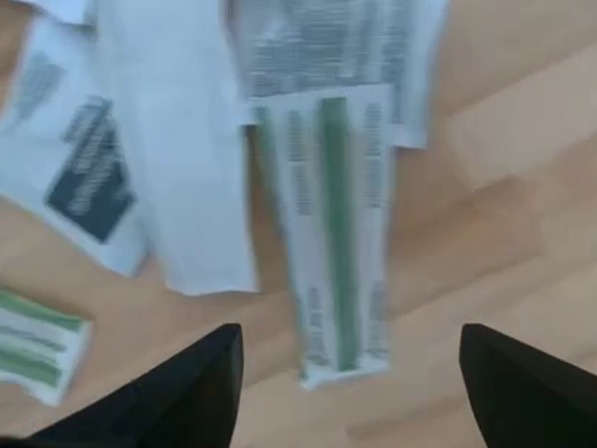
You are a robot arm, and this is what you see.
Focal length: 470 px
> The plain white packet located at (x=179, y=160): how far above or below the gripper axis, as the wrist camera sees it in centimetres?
3.9 cm up
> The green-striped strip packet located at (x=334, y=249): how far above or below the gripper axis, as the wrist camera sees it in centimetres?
1.4 cm up
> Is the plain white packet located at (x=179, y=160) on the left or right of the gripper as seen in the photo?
left
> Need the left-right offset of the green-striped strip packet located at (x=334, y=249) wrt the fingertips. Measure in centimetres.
0.4 cm to the left
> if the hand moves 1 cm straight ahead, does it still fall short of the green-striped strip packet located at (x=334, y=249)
yes
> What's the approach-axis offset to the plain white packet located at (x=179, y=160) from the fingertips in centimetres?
3.3 cm
